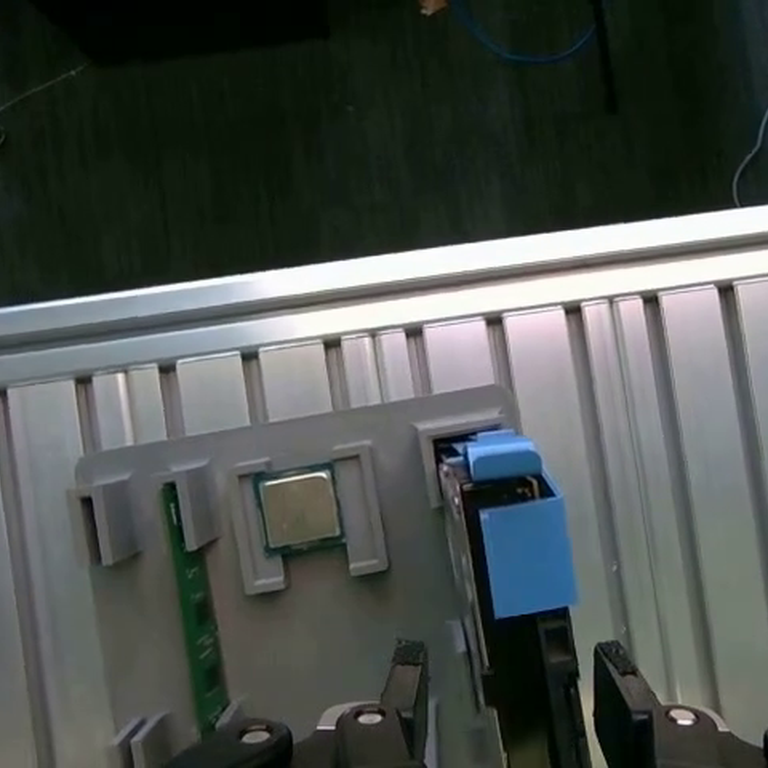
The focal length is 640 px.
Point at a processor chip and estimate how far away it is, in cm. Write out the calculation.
Pixel: (298, 504)
Edge pixels: (292, 472), (305, 548)
Size in pixels = sqrt((305 - 292)^2 + (548 - 472)^2) = 77 px
True size: about 3.4 cm
Depth = focal length * true size / size in pixels = 640 * 3.4 / 77 = 28.3 cm
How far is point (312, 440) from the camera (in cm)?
29.4
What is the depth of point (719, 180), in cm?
114.1
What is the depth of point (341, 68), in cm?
110.3
